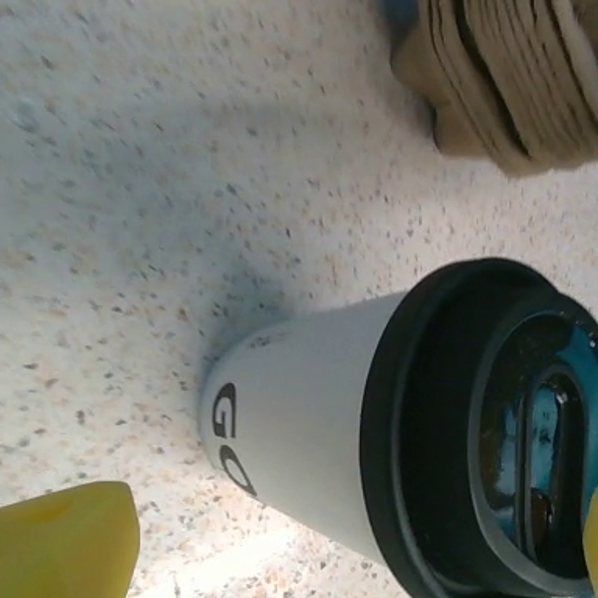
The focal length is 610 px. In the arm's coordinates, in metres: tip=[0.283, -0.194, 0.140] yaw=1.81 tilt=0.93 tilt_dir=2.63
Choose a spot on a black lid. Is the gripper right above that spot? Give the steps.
Black lid: at (495, 401)
Going straight down, the gripper lands at: (84, 448)
Error right in the image ~ 0.046 m
Error up in the image ~ 0.016 m
Image right, in the arm's axes = (cos(yaw), sin(yaw)) = (cos(1.81), sin(1.81)) = (-0.237, 0.972)
Image up, in the arm's axes = (-sin(yaw), cos(yaw)) = (-0.972, -0.237)
Move = error right * image right + error up * image up = 0.046 * (-0.237, 0.972) + 0.016 * (-0.972, -0.237) = (-0.026, 0.041) m
Target = tip + move = (0.283, -0.194) + (-0.026, 0.041) = (0.257, -0.153) m
Distance to move = sqrt((-0.026)**2 + 0.041**2) = 0.049 m
Lined up (within 0.02 m)? 0.049 >= 0.02, so no
